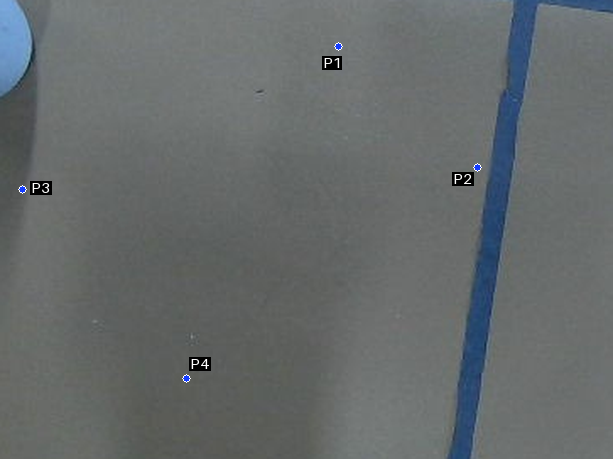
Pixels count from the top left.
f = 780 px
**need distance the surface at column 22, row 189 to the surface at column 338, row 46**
around 15.4 centimeters

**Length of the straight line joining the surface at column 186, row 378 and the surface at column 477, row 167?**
around 15.8 centimeters

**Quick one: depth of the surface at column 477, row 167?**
around 33.6 centimeters

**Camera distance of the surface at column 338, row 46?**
around 34.3 centimeters

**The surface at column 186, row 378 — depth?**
around 35.4 centimeters

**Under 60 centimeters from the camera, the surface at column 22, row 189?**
yes

